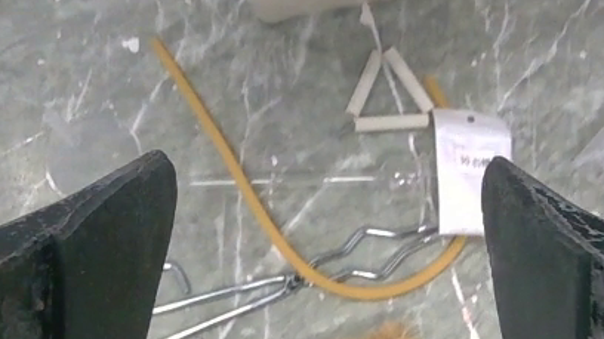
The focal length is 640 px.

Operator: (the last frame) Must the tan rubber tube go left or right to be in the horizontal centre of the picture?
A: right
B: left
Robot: B
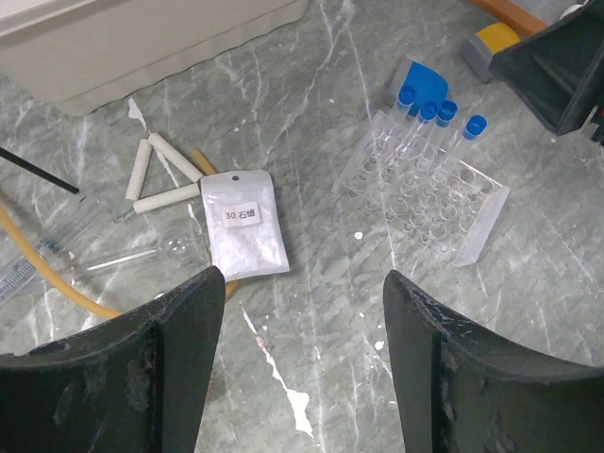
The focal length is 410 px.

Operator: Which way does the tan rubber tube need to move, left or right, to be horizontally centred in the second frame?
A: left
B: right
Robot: B
